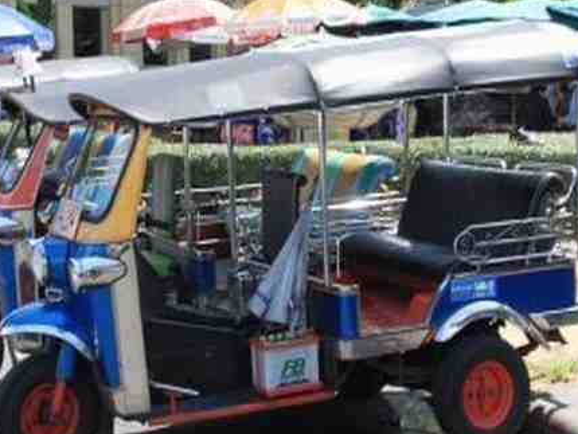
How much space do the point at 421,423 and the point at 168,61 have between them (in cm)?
2683

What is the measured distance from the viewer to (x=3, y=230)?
7086mm

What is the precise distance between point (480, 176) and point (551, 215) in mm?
490

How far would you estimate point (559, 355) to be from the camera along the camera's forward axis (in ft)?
25.1

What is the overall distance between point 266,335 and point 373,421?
1154mm

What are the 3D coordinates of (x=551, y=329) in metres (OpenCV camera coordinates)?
(1.36, 0.59, 6.62)

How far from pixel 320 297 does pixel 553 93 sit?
1446 centimetres

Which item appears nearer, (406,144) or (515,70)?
(515,70)

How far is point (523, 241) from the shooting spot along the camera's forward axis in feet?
21.1

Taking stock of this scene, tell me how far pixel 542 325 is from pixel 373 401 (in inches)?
47.5

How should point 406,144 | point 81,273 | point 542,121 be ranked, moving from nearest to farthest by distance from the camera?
point 81,273, point 406,144, point 542,121

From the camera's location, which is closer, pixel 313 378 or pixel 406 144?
pixel 313 378

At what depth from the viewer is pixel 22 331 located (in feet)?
19.0

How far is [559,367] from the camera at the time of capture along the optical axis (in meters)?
7.27

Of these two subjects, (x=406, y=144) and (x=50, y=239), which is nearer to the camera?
(x=50, y=239)

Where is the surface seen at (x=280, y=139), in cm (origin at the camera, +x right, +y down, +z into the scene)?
(-12, -105, 1712)

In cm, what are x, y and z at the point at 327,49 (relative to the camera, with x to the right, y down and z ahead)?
(19, -82, 621)

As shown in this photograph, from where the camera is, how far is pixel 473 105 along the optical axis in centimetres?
1854

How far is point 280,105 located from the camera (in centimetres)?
571

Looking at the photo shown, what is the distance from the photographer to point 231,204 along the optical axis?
6.64m

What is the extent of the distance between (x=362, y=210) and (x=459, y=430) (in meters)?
1.86

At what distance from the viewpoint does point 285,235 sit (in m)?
6.80

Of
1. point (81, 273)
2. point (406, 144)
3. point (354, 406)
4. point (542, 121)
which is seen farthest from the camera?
point (542, 121)
